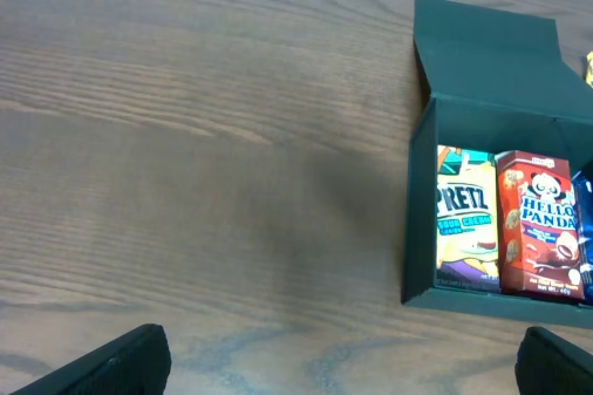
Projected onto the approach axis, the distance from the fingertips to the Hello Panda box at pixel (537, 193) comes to 25.8 cm.
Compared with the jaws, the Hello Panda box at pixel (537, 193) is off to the right.
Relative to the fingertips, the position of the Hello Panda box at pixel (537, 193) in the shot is higher.
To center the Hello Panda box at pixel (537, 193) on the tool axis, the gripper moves 18.5 cm to the right and 7.0 cm down.
